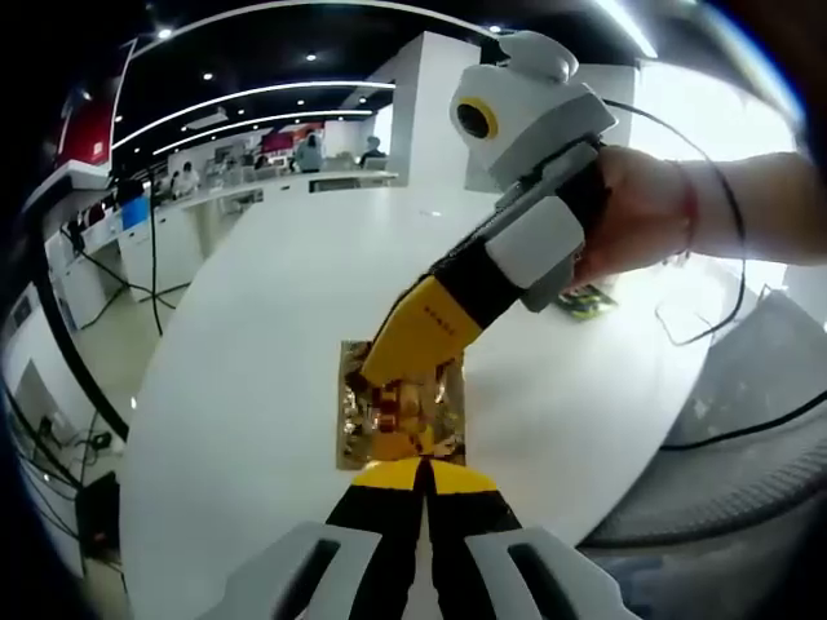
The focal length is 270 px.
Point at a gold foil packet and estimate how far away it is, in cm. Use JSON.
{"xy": [411, 416], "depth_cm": 12.4}
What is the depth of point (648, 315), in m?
0.29
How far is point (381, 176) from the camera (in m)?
2.24
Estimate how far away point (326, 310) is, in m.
0.23
